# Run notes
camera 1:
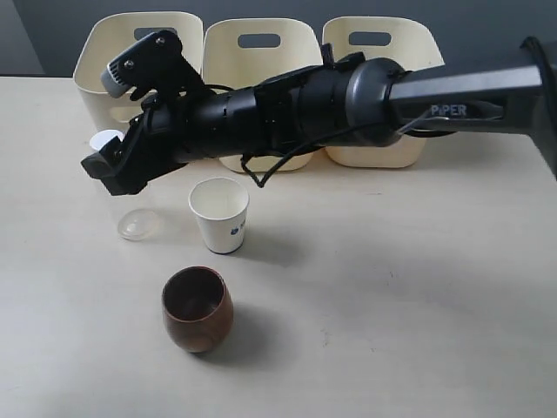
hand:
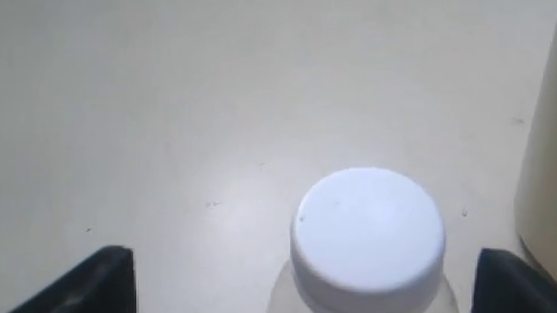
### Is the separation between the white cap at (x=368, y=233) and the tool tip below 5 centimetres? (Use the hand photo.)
yes

